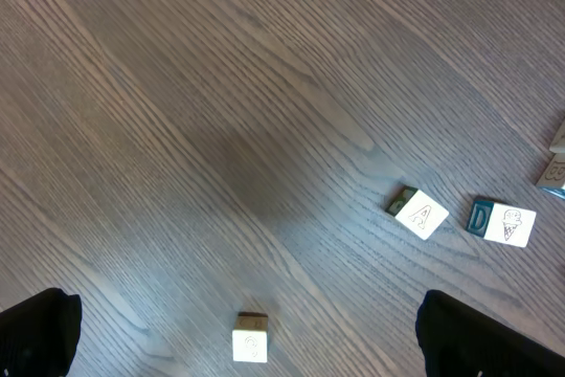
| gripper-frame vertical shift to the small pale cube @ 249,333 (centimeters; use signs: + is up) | -17.6 |
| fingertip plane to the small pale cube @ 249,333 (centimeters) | 14.5 |
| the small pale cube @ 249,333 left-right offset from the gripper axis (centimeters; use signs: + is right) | +1.3 |
